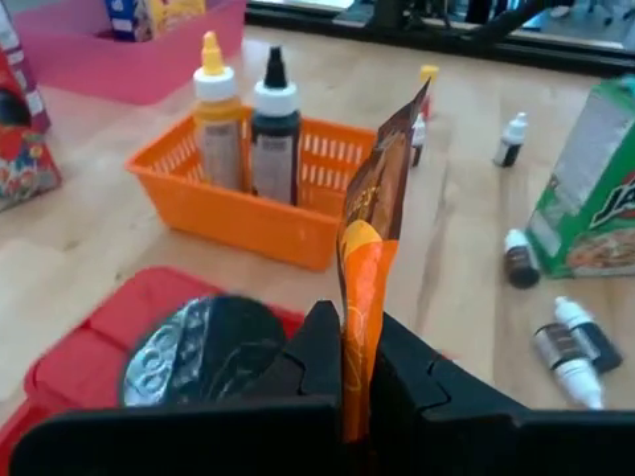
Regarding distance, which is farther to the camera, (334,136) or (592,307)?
(334,136)

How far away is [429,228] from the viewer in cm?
33.1

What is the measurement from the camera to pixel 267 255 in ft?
0.963

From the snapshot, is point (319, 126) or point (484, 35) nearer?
point (319, 126)

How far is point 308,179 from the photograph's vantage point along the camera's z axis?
35.4 cm

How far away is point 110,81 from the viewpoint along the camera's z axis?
1.481ft

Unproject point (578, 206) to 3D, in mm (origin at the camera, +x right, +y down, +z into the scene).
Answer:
(157, -19, 260)

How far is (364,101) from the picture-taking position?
498 mm

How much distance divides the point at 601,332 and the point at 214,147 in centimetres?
26.9

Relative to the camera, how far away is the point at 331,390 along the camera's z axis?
0.063 meters

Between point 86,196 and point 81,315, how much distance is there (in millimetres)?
126

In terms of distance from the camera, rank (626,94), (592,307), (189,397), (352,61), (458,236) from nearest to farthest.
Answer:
(189,397) < (626,94) < (592,307) < (458,236) < (352,61)

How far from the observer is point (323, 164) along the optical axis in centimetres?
34.3

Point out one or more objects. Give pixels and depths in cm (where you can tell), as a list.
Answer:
- black bottle (275, 113): 27.4 cm
- yellow bottle (212, 119): 29.3 cm
- orange bin (238, 217): 26.9 cm
- flat brown-and-orange packet (377, 172)
- dark can (205, 351): 12.3 cm

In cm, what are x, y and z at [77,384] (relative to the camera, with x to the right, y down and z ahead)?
(-7.6, 4.6, 13.2)

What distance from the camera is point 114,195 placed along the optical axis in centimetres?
34.3

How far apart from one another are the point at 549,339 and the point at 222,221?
0.679ft

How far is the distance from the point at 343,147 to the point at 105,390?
24.8 cm
